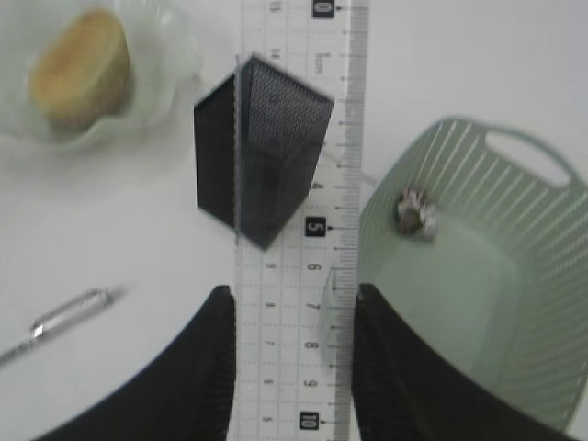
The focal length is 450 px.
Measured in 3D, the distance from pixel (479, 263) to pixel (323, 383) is 309 mm.
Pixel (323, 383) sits 112 mm from the camera.
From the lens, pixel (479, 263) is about 383 mm away.
